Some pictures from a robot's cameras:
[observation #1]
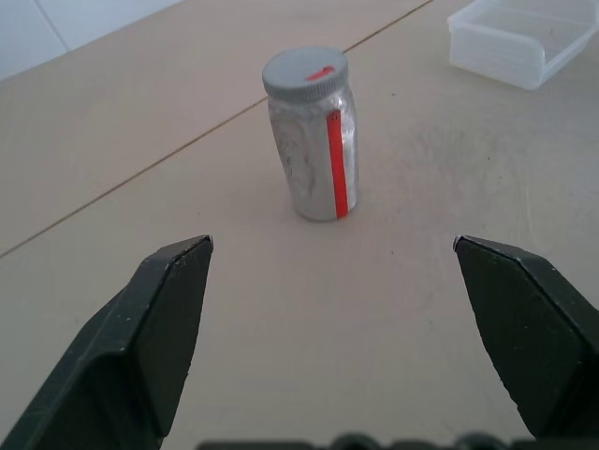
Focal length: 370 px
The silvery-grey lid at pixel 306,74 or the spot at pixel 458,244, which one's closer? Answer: spot at pixel 458,244
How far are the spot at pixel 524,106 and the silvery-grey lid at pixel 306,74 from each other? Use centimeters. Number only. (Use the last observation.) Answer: 20.8
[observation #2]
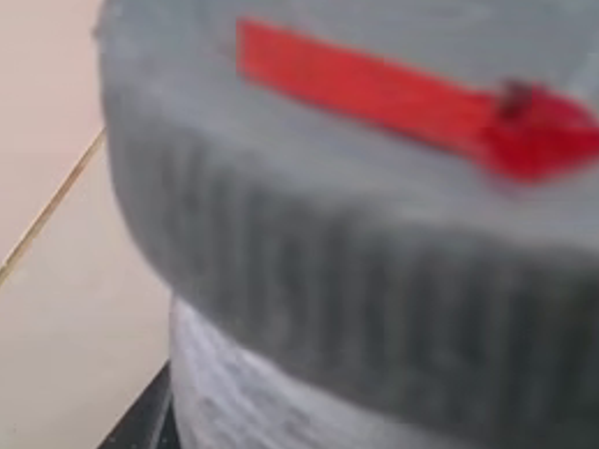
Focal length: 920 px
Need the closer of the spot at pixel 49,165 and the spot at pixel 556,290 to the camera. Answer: spot at pixel 556,290
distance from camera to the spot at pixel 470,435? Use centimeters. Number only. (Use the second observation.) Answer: 5.4
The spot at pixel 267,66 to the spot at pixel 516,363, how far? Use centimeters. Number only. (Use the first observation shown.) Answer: 19.4
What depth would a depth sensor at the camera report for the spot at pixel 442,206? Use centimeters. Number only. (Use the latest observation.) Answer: 5.0
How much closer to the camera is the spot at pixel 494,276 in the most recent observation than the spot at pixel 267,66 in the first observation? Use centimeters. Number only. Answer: 16.4
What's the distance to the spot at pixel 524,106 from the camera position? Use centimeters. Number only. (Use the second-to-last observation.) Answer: 30.1
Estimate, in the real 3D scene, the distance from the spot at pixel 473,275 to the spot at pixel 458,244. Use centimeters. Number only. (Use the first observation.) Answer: 1.0
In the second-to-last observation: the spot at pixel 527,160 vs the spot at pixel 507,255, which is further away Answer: spot at pixel 527,160
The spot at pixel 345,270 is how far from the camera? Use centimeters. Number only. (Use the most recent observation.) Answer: 5.3
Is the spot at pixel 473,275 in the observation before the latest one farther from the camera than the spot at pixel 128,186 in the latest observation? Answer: Yep
